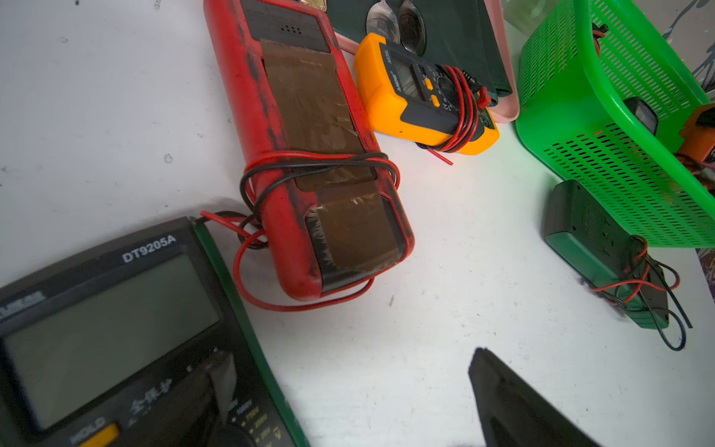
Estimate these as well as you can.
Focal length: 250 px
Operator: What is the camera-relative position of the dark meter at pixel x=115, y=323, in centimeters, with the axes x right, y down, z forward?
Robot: (-9.8, 4.0, 10.2)
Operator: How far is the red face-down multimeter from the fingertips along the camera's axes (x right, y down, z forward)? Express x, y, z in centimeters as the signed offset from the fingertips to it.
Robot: (-1.1, -4.9, 3.8)
